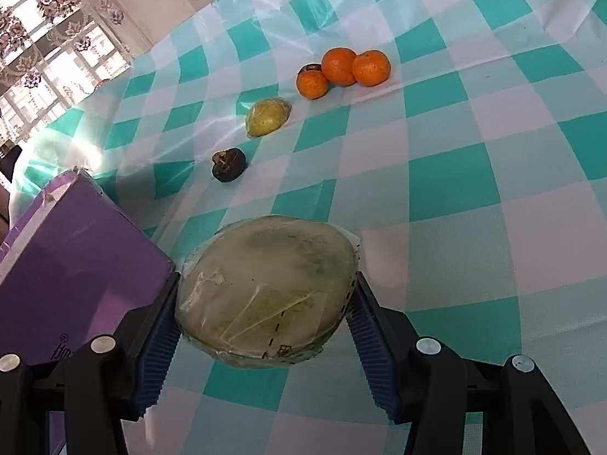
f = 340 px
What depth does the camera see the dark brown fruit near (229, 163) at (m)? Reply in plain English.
From the viewpoint of this photo, the dark brown fruit near (229, 163) is 0.343 meters away.
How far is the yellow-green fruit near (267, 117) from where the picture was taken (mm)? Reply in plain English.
From where the picture was taken, the yellow-green fruit near (267, 117) is about 381 millimeters away.
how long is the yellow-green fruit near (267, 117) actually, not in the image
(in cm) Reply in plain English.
From one end to the other, the yellow-green fruit near (267, 117) is roughly 6.2 centimeters.
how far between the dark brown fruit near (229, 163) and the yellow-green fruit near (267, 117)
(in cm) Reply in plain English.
The distance from the dark brown fruit near (229, 163) to the yellow-green fruit near (267, 117) is 8.0 centimeters.
